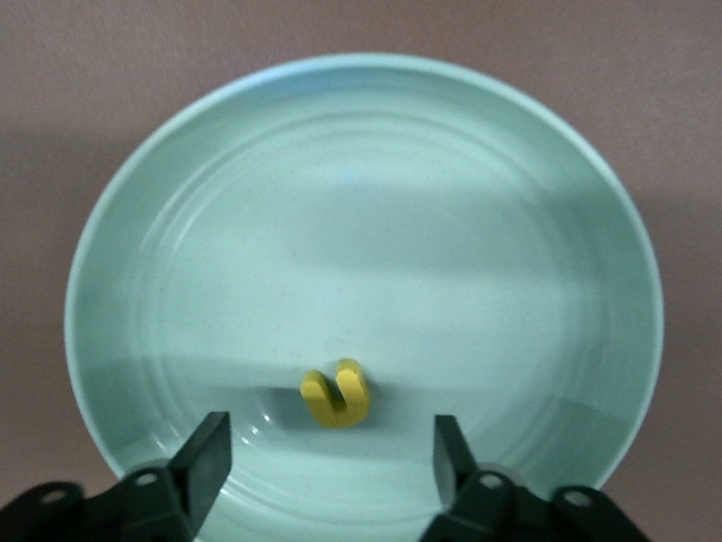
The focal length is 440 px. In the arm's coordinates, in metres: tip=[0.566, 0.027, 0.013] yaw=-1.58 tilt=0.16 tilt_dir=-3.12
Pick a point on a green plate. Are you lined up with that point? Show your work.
Green plate: pixel (125, 226)
Going straight down, the gripper lands at: (336, 419)
Error right in the image ≈ -0.065 m
Error up in the image ≈ 0.078 m
Image right, in the arm's axes = (cos(yaw), sin(yaw)) = (cos(-1.58), sin(-1.58)) = (-0.009, -1.000)
Image up, in the arm's axes = (-sin(yaw), cos(yaw)) = (1.000, -0.009)
Move = error right * image right + error up * image up = -0.065 * (-0.009, -1.000) + 0.078 * (1.000, -0.009) = (0.079, 0.064) m
New position = tip + move = (0.566, 0.027) + (0.079, 0.064) = (0.645, 0.091) m
Distance to move = sqrt(0.079^2 + 0.064^2) = 0.102 m
Lined up (within 0.02 m)? 0.102 >= 0.02, so no
